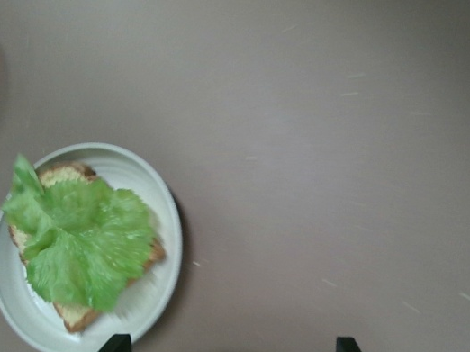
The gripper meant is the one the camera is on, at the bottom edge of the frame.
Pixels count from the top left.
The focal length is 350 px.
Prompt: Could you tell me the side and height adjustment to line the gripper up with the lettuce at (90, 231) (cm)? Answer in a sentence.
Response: Getting the TCP in line with the lettuce at (90, 231) takes 14.5 centimeters to the left and 2.8 centimeters up.

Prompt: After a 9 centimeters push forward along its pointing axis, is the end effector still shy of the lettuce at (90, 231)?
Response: Yep.

